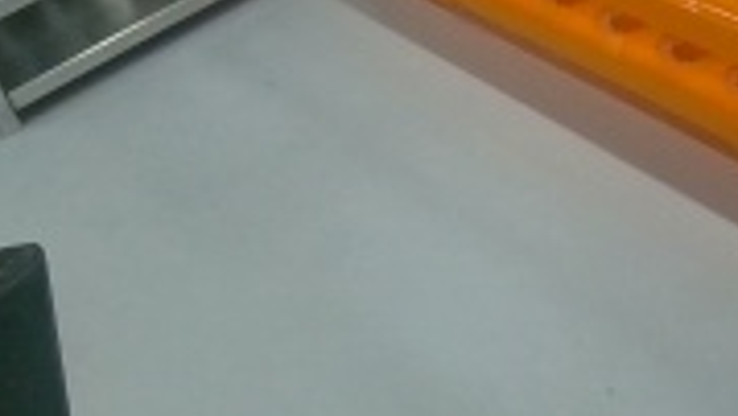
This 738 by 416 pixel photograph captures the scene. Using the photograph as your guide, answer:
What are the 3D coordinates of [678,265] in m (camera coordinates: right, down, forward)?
(0.078, 0.015, 0.222)

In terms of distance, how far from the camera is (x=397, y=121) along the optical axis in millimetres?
278

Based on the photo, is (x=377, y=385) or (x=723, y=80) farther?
(x=723, y=80)

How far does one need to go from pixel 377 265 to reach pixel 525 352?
0.048m

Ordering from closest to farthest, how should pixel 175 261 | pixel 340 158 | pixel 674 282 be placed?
1. pixel 674 282
2. pixel 175 261
3. pixel 340 158

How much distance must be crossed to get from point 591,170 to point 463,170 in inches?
1.42

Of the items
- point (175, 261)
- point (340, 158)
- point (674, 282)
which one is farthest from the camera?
point (340, 158)

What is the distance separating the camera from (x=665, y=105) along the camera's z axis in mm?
247

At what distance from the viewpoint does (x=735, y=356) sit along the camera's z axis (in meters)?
0.201

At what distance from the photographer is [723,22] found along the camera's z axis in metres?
0.216

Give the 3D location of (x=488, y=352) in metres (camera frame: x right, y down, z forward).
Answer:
(0.029, 0.035, 0.212)

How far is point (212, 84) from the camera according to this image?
30.5cm

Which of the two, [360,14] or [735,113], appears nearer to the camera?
[735,113]

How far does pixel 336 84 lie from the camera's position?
29.6cm

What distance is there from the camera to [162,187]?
0.889ft

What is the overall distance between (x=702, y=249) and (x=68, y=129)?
200 mm

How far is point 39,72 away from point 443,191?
14.1 centimetres

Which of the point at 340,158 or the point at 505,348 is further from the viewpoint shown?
the point at 340,158

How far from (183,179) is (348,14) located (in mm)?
93

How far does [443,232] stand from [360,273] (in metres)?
0.025

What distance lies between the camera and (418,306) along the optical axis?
22.5cm

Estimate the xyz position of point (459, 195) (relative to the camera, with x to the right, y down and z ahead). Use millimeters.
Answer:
(26, -3, 252)

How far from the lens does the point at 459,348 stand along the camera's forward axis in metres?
0.214
